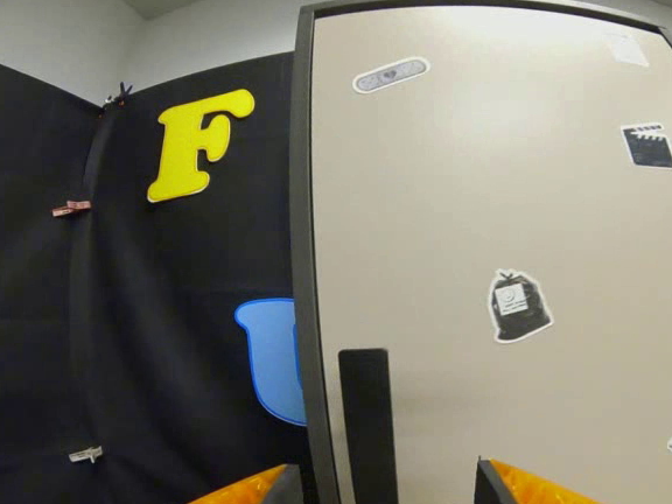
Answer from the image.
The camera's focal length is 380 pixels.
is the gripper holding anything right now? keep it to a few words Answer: no, nothing visible between the fingers
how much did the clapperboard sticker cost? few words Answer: can't tell from the photo
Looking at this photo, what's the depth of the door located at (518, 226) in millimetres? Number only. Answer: 230
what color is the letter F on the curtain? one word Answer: yellow
